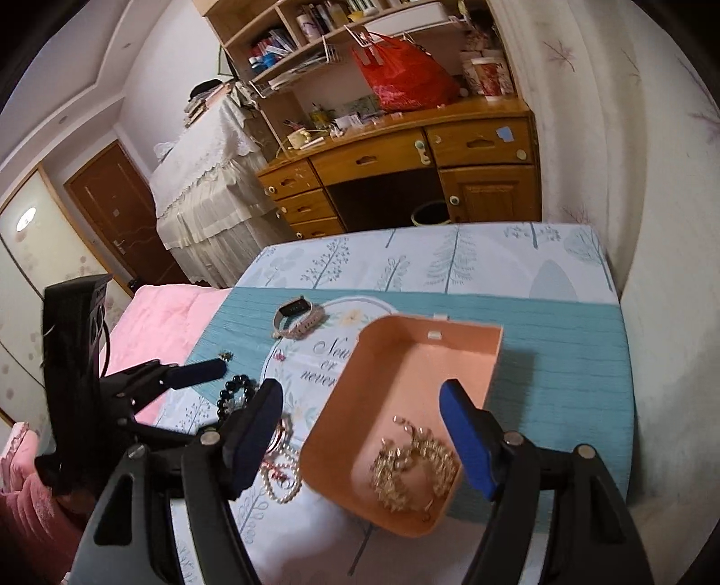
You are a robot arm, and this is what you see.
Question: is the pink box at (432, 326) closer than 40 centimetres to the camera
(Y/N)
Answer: Y

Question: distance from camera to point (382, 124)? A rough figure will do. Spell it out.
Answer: Eighty-two centimetres

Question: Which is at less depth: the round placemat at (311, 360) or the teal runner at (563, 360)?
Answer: The teal runner

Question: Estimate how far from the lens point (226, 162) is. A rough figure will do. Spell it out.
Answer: One hundred seventeen centimetres

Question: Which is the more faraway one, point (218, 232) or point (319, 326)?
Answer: Point (218, 232)

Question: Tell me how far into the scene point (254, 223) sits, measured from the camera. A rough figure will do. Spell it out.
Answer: One hundred thirty-two centimetres

